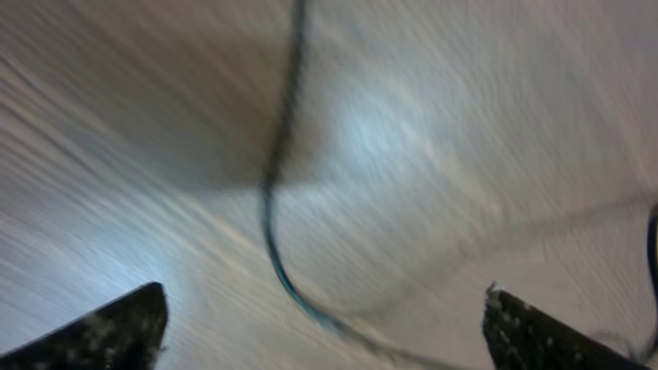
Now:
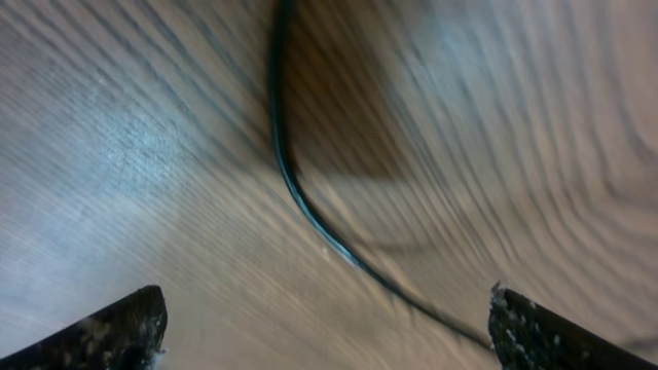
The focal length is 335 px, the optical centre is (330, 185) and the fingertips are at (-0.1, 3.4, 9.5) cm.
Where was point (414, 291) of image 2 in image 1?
[391, 343]
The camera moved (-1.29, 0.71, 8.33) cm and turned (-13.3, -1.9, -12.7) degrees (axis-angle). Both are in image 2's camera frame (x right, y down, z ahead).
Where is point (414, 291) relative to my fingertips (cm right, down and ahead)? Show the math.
Match in image 1: (391, 343)
Lens distortion: small
Without the rotation = (391, 343) rotated by (13.3, 1.9, 12.7) degrees = (372, 267)
Shift in x = 372 - 414 = -42 px
Pixels from centre = 372 - 330 = 42 px
Depth = (focal length * move right - pixels from centre * move ahead) / shift = (335 * (-1.29) - 42 * 8.33) / (-42) = (-432.15 - 349.86) / (-42) = -782.01 / (-42) = 18.6 cm
Right of the camera = (x - centre x) * depth / focal length = (414 - 330) * 18.6 / 335 = 4.7 cm
Down from the camera = (y - centre y) * depth / focal length = (291 - 185) * 18.6 / 335 = 5.9 cm
Offset = (right, down, depth) - fingertips = (4.7, 5.9, 18.6) - (-0.1, 3.4, 9.5) = (4.8, 2.5, 9.1) cm
Between the fingers? no
